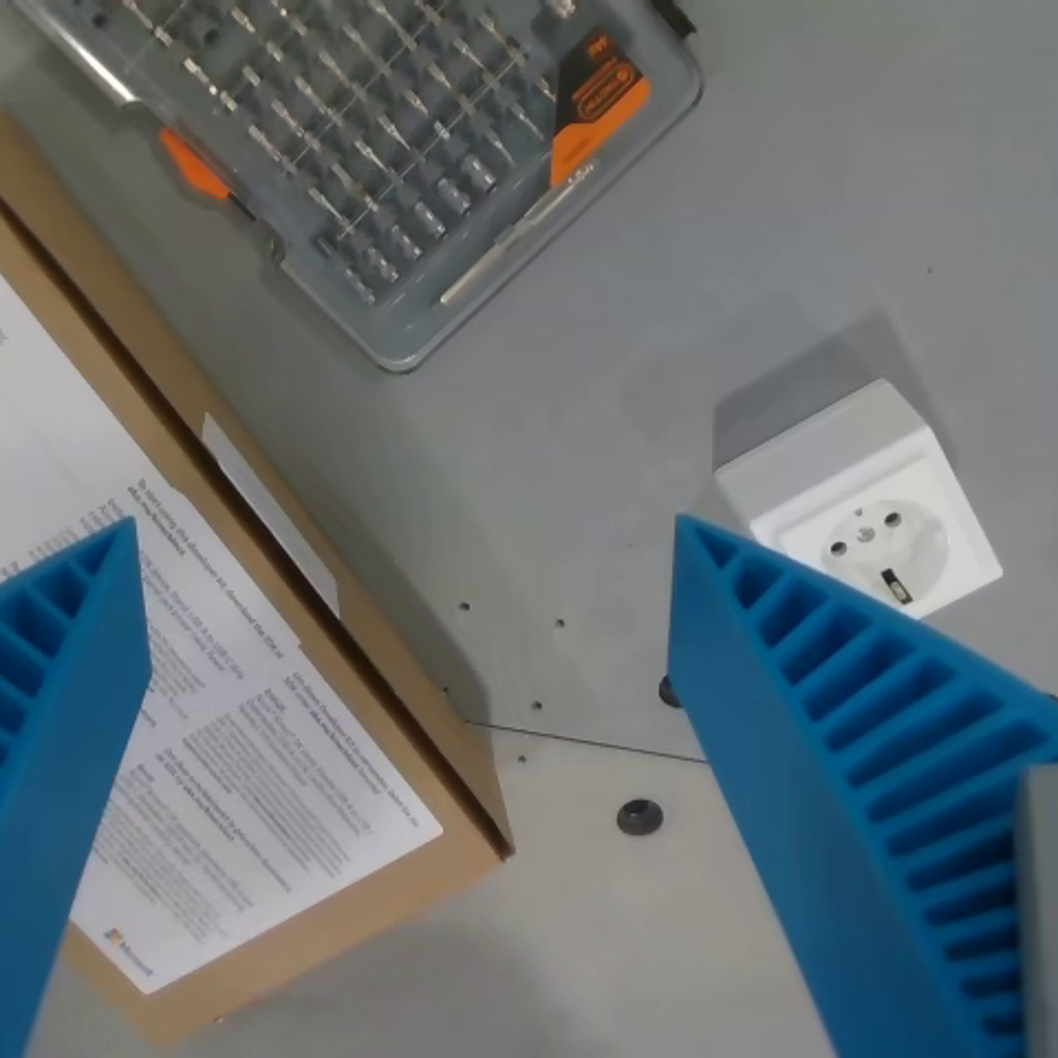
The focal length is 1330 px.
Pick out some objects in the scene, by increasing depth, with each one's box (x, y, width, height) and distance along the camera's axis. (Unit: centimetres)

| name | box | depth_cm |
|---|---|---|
| screwdriver bit set case | [13, 0, 688, 370] | 40.2 |
| white power socket | [716, 379, 285, 238] | 41.4 |

